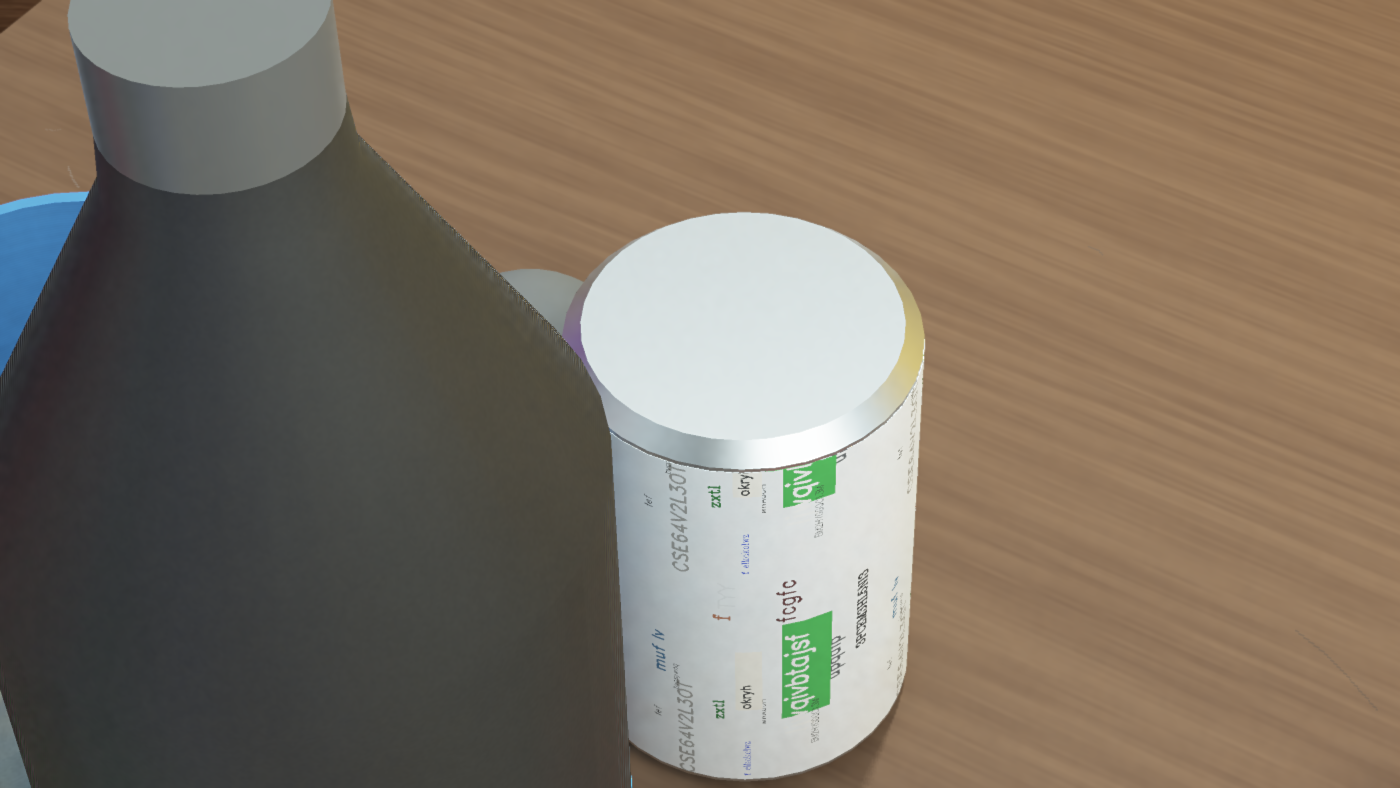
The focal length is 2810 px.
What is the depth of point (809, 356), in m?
0.563
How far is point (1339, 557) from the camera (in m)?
0.668
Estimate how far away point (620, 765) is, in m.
0.411
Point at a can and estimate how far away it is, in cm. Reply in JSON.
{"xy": [757, 486], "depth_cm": 55.1}
